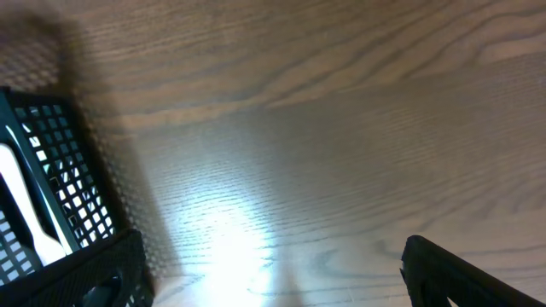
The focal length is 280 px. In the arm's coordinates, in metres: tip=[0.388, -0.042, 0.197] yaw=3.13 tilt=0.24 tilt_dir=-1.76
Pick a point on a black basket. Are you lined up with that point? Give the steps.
Black basket: at (40, 127)
Spot straight below the gripper: (263, 148)
Offset right in the picture ≈ -0.192 m
Offset up in the picture ≈ 0.027 m
Picture right, in the arm's axes = (cos(yaw), sin(yaw)) = (cos(3.13), sin(3.13)) = (-1.000, 0.012)
Picture up, in the arm's axes = (-sin(yaw), cos(yaw)) = (-0.012, -1.000)
Move = offset right × picture right + offset up × picture up = -0.192 × (-1.000, 0.012) + 0.027 × (-0.012, -1.000) = (0.192, -0.029) m
Goal = tip + move = (0.388, -0.042) + (0.192, -0.029) = (0.580, -0.071) m
Length of the move = √(0.192² + (-0.029)²) = 0.194 m
Lined up (within 0.02 m)? 0.194 ≥ 0.02, so no
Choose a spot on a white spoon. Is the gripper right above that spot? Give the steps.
White spoon: at (48, 247)
Spot straight below the gripper: (263, 148)
Offset right in the picture ≈ -0.243 m
Offset up in the picture ≈ -0.115 m
Picture right, in the arm's axes = (cos(yaw), sin(yaw)) = (cos(3.13), sin(3.13)) = (-1.000, 0.012)
Picture up, in the arm's axes = (-sin(yaw), cos(yaw)) = (-0.012, -1.000)
Move = offset right × picture right + offset up × picture up = -0.243 × (-1.000, 0.012) + (-0.115) × (-0.012, -1.000) = (0.244, 0.112) m
Goal = tip + move = (0.388, -0.042) + (0.244, 0.112) = (0.632, 0.070) m
Length of the move = √(0.244² + 0.112²) = 0.268 m
Lined up (within 0.02 m)? 0.268 ≥ 0.02, so no
